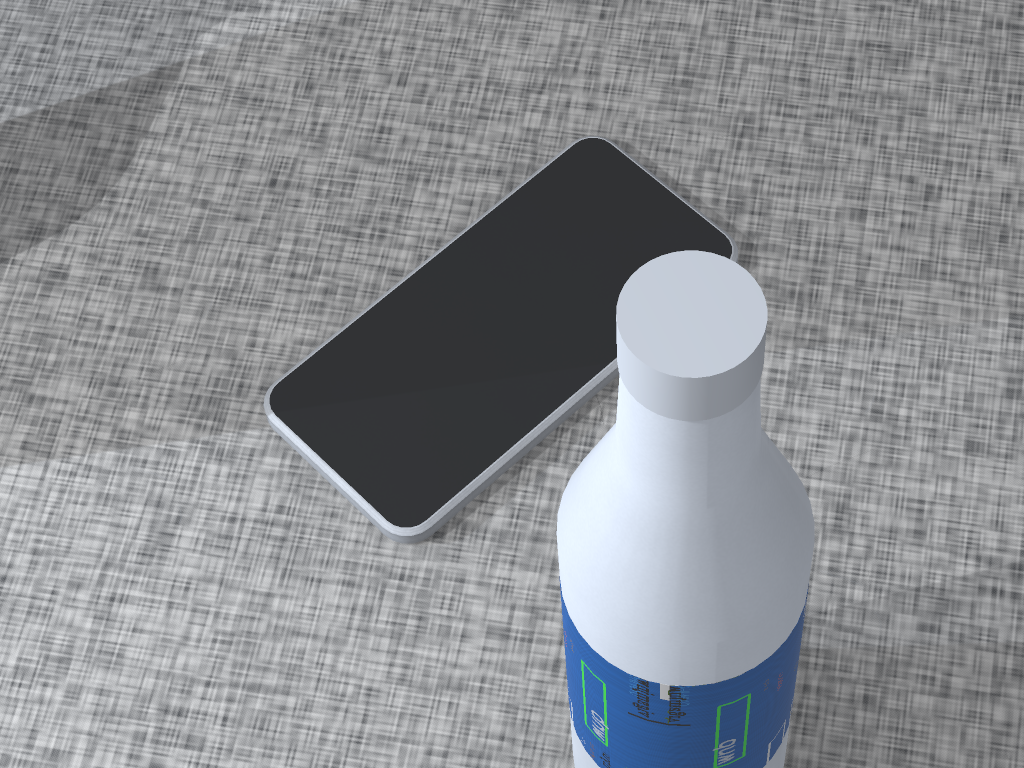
estimated 3D distance, the bottle @ (685,538) to the phone @ (484,341) (centimeters) = 22.8
estimated 3D distance, the surface at (795,718) to the surface at (296,145) (centimeters) = 25.9
estimated 3D distance, the surface at (608,381) to the surface at (646,389) (centimeters) = 25.6
estimated 3D distance, the surface at (649,763) to the surface at (976,66) (centimeters) = 30.2
the phone @ (484,341) camera depth (centimeters) = 72.1
camera-to-surface at (795,718) distance (centimeters) = 66.1
the surface at (646,389) distance from lens (centimeters) = 46.2
the bottle @ (685,538) z-depth (centimeters) = 50.3
